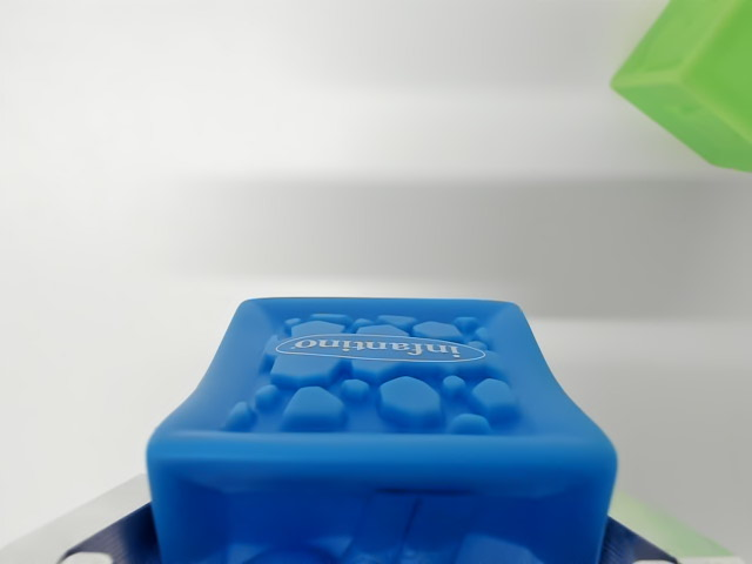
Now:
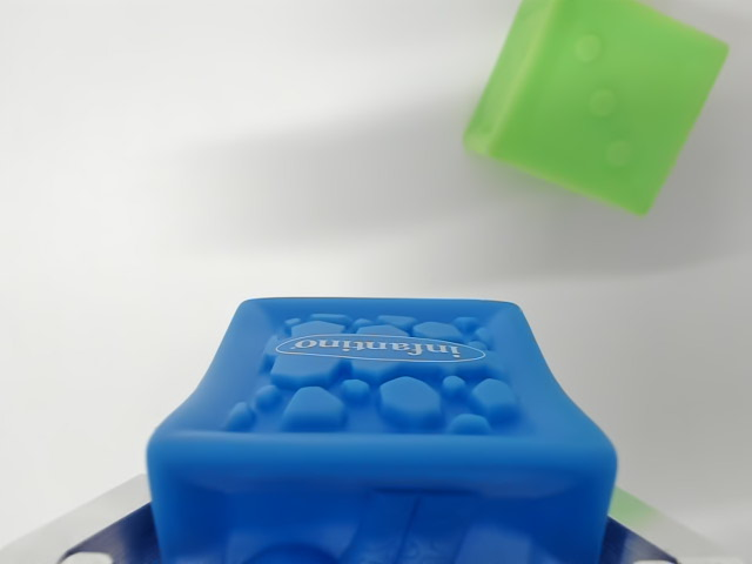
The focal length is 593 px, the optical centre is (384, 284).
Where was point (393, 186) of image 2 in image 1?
[531, 121]
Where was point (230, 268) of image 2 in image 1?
[345, 170]
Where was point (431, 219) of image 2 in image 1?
[560, 163]
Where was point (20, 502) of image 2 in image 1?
[56, 372]
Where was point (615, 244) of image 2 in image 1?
[729, 229]
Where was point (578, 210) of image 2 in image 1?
[704, 187]
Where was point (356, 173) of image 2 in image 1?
[499, 99]
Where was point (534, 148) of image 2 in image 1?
[728, 93]
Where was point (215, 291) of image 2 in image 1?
[323, 191]
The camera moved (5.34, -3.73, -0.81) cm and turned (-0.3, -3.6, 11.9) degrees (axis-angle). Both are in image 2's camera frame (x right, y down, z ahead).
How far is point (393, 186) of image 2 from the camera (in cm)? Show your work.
In image 1: (531, 121)
Lens distortion: small
Corrected for the turn = (531, 121) rotated by (0.3, 3.6, -11.9) degrees = (533, 84)
Shift in x = 533 - 393 = 140 px
Pixels from centre = 533 - 384 = 149 px
Depth = (focal length * move right - pixels from centre * move ahead) / shift = (593 * 5.34 - 149 * (-0.81)) / 140 = (3166.62 - (-120.69)) / 140 = 3287.31 / 140 = 23.5 cm
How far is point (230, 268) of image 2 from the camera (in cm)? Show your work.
In image 1: (345, 170)
Lens distortion: small
Corrected for the turn = (345, 170) rotated by (0.3, 3.6, -11.9) degrees = (359, 174)
Shift in x = 359 - 230 = 129 px
Pixels from centre = 359 - 384 = -25 px
Depth = (focal length * move right - pixels from centre * move ahead) / shift = (593 * 5.34 - (-25) * (-0.81)) / 129 = (3166.62 - 20.25) / 129 = 3146.37 / 129 = 24.4 cm
